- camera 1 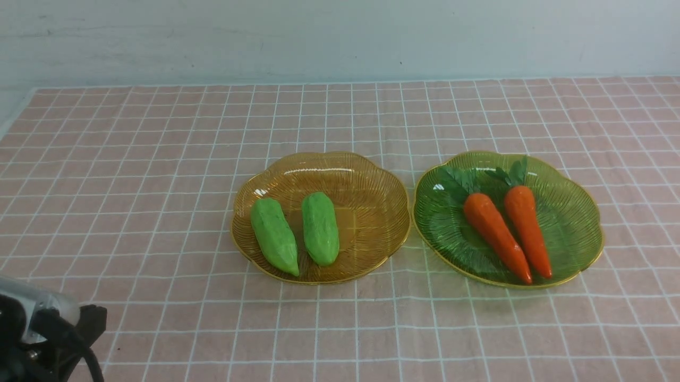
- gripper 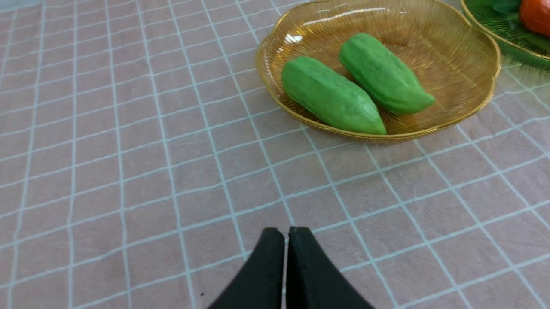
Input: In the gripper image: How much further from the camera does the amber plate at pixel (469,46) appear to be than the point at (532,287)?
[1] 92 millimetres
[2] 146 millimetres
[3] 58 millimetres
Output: [2] 146 millimetres
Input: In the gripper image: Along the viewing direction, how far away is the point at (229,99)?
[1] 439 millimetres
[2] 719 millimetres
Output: [1] 439 millimetres
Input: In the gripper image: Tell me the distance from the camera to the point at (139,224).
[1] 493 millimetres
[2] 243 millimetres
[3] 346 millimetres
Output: [3] 346 millimetres
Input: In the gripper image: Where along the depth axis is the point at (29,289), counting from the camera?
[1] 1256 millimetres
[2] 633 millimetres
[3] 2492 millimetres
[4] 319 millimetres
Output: [4] 319 millimetres
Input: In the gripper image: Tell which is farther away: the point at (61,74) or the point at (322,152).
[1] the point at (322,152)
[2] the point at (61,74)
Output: [2] the point at (61,74)
